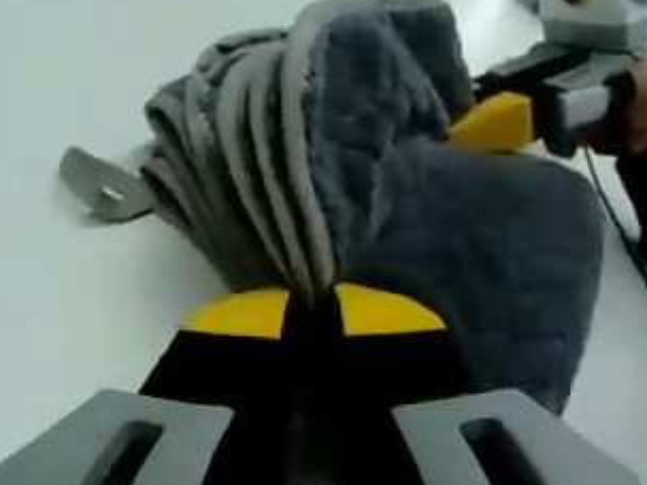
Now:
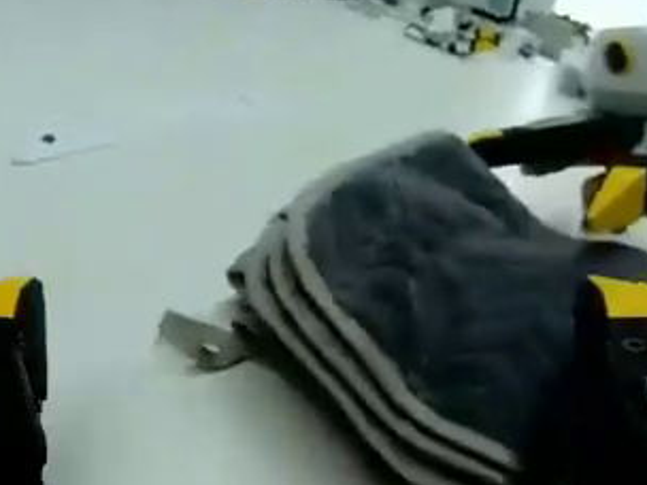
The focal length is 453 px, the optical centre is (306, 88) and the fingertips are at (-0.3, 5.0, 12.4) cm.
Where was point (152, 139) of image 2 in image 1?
out of view
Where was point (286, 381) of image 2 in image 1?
[192, 244]
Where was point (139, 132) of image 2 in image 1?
out of view
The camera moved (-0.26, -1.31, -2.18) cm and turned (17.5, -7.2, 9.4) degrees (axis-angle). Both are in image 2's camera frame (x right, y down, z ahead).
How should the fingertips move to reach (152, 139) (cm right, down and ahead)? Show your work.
Match in image 1: out of view, so can't triangulate
Depth ~ 31.2 cm
Right of the camera ~ -11.1 cm
Down from the camera ~ 3.7 cm
From the fingertips = (right, down, depth) - fingertips = (-11.1, 3.7, 31.2) - (-0.3, 5.0, 12.4) = (-10.8, -1.3, 18.8) cm
Between the fingers? no
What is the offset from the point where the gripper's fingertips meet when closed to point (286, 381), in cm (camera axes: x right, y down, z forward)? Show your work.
Match in image 1: (192, 244)
Lens distortion: too large to triangulate
Depth ~ 15.3 cm
Right of the camera ~ -0.8 cm
Down from the camera ~ 11.7 cm
From the fingertips = (right, down, depth) - fingertips = (-0.8, 11.7, 15.3) - (-0.3, 5.0, 12.4) = (-0.5, 6.7, 2.9) cm
Between the fingers? no
